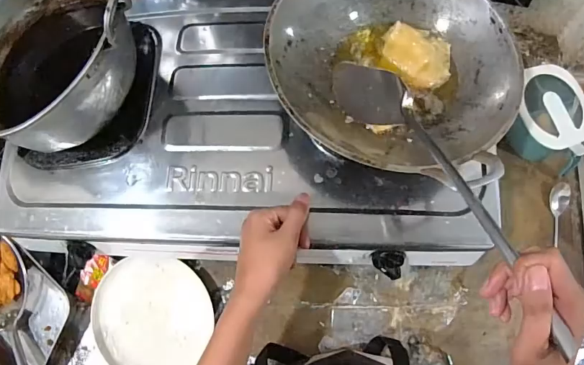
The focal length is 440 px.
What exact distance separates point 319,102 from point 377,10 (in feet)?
0.560

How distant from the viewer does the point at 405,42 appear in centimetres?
53.0

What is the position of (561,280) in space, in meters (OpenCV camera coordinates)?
(0.174, 0.061, 0.243)

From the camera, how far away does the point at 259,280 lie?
436 mm

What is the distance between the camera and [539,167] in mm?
645

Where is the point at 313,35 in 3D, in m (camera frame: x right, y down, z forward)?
(0.024, -0.180, 0.520)

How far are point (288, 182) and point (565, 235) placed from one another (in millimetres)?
453

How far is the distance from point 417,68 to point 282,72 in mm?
171

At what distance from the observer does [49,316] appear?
24.59 inches

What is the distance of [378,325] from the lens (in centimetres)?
59.4

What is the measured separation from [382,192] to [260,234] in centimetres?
15.8

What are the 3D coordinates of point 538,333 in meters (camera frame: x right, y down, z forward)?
(0.157, 0.094, 0.239)

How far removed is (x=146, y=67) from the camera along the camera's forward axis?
0.574 meters

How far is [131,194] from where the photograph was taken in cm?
53.2

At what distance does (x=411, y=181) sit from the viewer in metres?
0.521

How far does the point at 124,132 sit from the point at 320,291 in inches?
13.67

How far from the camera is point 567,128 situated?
574 millimetres
